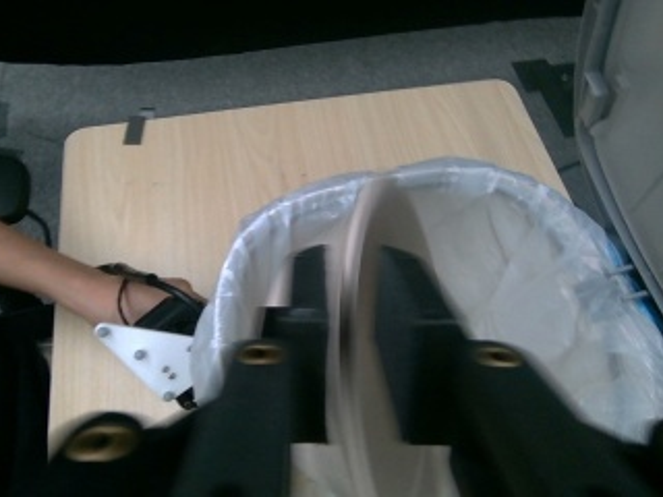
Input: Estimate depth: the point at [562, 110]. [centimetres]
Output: The depth is 144.3 cm.
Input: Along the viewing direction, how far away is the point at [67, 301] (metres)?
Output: Approximately 0.368 m.
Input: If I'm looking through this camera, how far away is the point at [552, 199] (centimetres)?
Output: The depth is 25.7 cm.
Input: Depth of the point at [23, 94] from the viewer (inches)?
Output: Maybe 54.0 in.
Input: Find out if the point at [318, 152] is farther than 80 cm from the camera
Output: No
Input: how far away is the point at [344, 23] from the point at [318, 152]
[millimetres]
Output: Close to 937 mm.
